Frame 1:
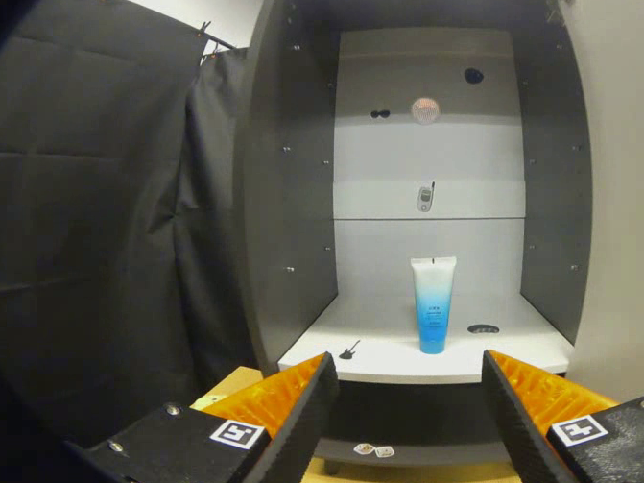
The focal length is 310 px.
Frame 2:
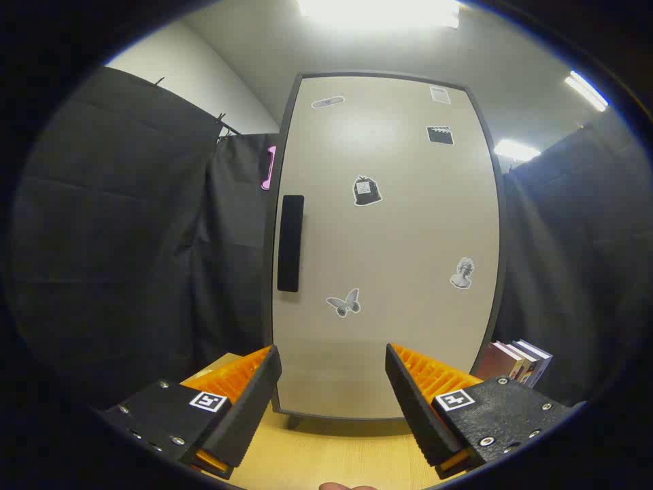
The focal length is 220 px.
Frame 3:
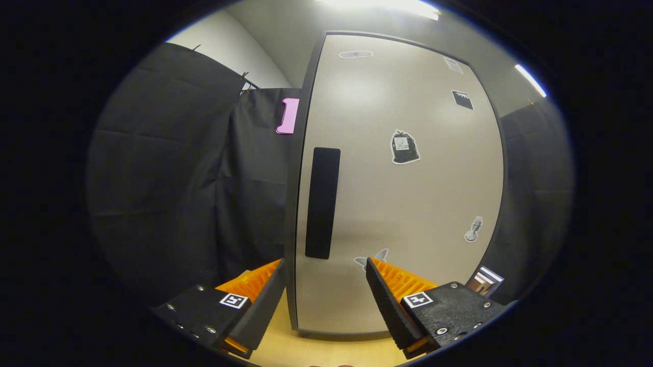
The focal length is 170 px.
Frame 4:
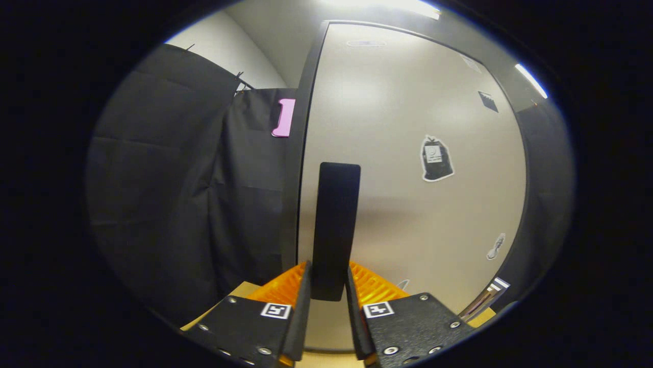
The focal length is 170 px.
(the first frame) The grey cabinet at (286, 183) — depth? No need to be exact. 365 mm
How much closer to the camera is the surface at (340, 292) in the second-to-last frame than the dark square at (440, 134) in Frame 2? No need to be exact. 78 mm
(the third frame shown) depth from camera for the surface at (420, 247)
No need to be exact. 195 mm
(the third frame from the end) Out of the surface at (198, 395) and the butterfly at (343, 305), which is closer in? the surface at (198, 395)
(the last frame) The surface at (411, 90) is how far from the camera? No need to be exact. 125 mm
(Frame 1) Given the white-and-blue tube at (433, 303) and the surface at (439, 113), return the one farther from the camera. the surface at (439, 113)
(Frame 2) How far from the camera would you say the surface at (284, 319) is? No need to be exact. 301 mm
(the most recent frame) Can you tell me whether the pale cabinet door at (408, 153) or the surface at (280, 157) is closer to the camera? the pale cabinet door at (408, 153)
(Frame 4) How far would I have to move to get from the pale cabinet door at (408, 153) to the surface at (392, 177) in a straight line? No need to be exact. 29 mm
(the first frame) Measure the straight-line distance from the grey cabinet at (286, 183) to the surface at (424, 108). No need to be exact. 307 mm
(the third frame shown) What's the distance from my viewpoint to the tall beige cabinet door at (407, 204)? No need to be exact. 192 mm
